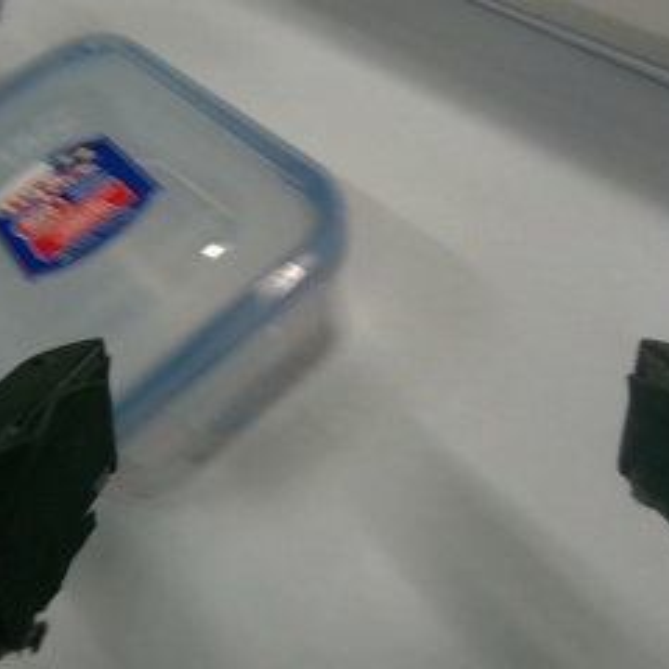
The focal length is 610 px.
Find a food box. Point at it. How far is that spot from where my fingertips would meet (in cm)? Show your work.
Where the fingertips would meet: pixel (361, 369), depth ≈ 11.2 cm
Food box: pixel (101, 238), depth ≈ 14.3 cm
Ahead = object depth − fingertip depth = 14.3 − 11.2 = 3.1 cm
Right of the fingertips ≈ -5.9 cm
Down from the fingertips ≈ -2.9 cm
Distance = √(ahead² + right² + down²) = √(3.1² + (-5.9)² + (-2.9)²) = 7.3 cm
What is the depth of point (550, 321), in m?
0.165
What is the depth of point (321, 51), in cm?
24.2
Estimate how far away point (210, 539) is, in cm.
15.2
